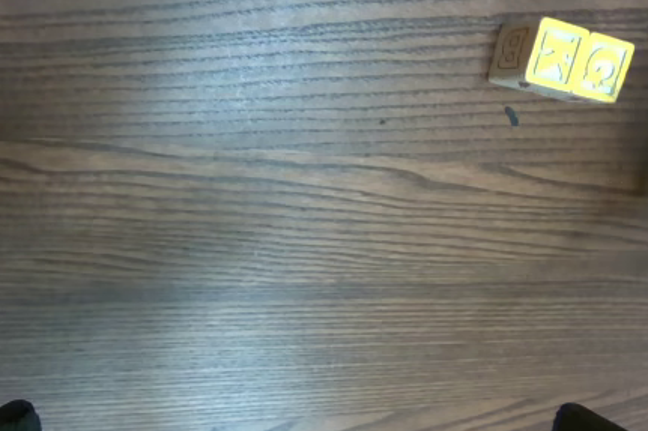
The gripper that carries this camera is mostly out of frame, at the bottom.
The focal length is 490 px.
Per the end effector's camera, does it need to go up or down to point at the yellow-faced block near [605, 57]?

up

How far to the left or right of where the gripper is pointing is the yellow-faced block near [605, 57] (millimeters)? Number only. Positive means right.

+161

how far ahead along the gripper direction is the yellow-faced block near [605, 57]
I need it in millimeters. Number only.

193

